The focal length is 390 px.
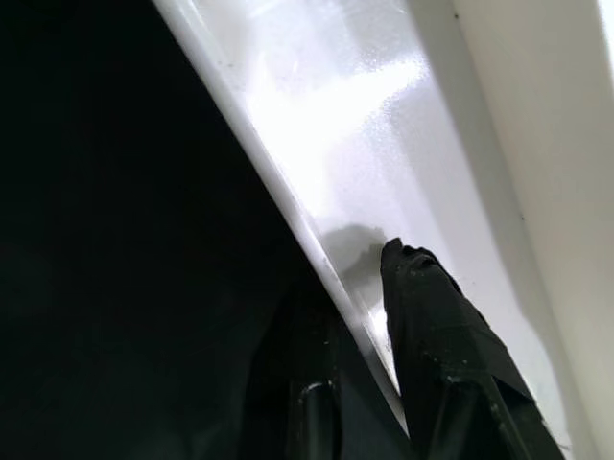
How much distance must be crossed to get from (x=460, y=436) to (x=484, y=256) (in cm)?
8.5

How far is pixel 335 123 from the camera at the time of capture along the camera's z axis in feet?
0.352

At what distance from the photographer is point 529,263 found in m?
0.140

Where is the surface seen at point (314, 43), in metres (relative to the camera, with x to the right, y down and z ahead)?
(0.002, -0.048, 0.102)

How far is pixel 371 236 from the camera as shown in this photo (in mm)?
114

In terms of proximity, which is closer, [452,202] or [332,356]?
[332,356]

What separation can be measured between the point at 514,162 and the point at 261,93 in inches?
3.37

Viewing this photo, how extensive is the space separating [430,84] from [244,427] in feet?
0.343

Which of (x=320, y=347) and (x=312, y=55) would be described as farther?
(x=312, y=55)

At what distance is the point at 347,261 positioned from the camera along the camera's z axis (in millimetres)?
109

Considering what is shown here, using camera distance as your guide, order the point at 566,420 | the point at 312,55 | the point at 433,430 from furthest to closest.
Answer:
the point at 566,420 > the point at 312,55 > the point at 433,430

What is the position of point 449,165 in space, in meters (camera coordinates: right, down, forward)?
(0.045, -0.019, 0.124)

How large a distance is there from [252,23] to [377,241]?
67 mm

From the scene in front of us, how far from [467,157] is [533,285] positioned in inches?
2.20

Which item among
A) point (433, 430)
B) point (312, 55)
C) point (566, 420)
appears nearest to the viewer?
point (433, 430)

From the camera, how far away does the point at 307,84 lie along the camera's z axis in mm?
103

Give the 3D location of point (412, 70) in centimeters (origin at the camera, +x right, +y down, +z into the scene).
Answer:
(3.1, -4.6, 11.4)

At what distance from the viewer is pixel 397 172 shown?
0.116m

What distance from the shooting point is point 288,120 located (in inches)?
4.02

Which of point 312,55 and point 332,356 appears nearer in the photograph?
point 332,356

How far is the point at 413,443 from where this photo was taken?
0.070m

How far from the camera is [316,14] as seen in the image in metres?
0.101
